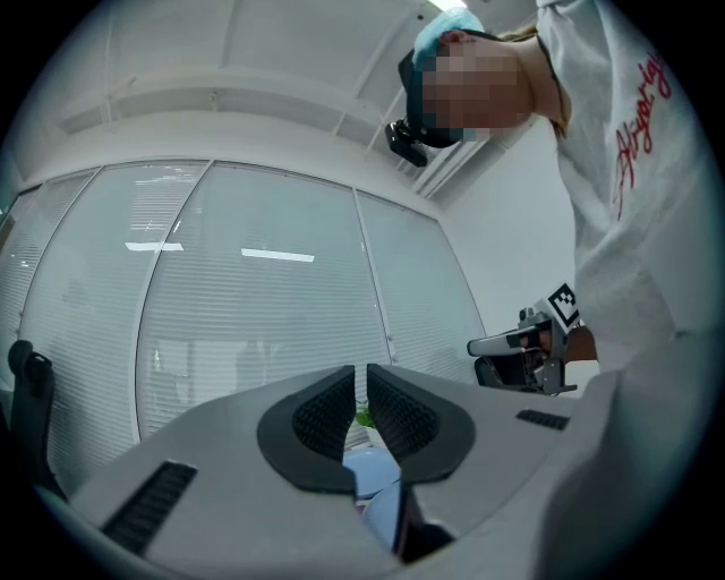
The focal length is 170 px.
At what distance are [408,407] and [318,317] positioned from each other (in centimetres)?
71.3

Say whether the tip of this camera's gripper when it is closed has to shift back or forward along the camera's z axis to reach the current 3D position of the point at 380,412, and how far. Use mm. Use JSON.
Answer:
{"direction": "back", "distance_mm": 26}

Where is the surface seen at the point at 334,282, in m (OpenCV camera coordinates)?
(-0.132, -0.015, 0.854)

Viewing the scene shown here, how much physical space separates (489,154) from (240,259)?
105.95 inches

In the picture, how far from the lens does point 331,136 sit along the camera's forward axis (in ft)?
5.345

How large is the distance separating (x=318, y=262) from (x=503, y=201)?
1925 mm

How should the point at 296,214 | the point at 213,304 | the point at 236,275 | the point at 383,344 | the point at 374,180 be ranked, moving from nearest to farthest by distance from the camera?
the point at 213,304, the point at 236,275, the point at 383,344, the point at 296,214, the point at 374,180

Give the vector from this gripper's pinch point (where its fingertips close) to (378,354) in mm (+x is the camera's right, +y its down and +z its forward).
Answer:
(81, 284, 693)

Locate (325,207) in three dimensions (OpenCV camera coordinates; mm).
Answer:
(-233, -517, 1062)

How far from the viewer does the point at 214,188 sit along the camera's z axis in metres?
0.728

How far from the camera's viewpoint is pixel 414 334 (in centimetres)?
94.4

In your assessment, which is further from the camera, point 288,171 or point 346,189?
point 346,189

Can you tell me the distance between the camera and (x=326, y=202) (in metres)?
1.090

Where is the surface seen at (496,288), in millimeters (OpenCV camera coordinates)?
(1277, 26, 1358)

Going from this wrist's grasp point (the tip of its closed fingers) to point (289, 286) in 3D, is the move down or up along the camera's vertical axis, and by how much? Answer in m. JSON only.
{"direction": "up", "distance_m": 0.051}

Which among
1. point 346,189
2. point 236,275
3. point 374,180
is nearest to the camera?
point 236,275

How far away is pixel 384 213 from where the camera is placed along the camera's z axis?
1361mm

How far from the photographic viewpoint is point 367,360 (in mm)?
760

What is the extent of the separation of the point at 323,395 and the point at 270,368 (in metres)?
0.647

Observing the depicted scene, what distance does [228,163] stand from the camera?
835 mm

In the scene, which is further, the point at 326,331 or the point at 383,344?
the point at 383,344

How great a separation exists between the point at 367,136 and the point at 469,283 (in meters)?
2.151

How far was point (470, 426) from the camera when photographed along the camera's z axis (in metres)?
0.040

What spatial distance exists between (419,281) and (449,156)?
159.5 cm

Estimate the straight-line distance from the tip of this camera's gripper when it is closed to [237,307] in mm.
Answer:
695

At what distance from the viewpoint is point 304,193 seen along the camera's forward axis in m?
1.030

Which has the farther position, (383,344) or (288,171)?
(288,171)
